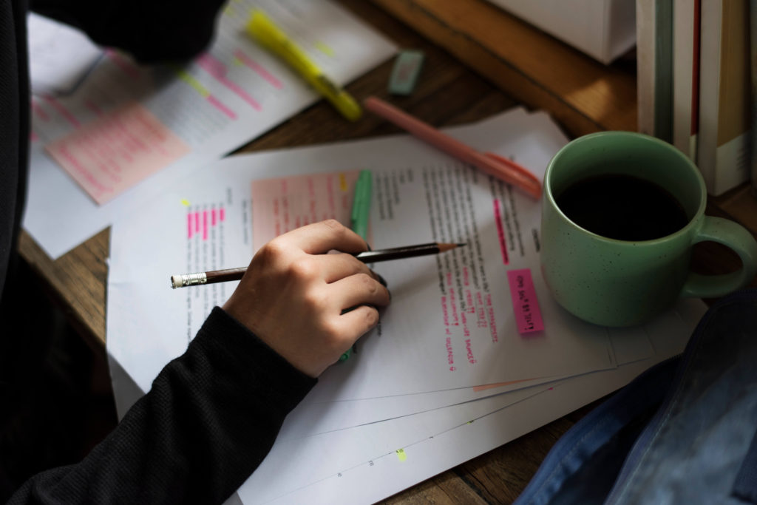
At what distance from the camera does the white printed page at pixel x=414, y=283 appear?
=> Approx. 572 mm
What's nearer the camera in this picture, the pencil or the yellow highlighter at pixel x=301, y=63?
=> The pencil
Estimate the camera's range to the pink highlighter marker.
=> Approx. 614 mm
the camera and the green highlighter at pixel x=360, y=214 less than 860 mm apart? (Y/N)
=> Y
Tell me how far into the scene the pink sticky note at pixel x=117, y=151 sits, measured from the camera.
=> Approx. 655 mm
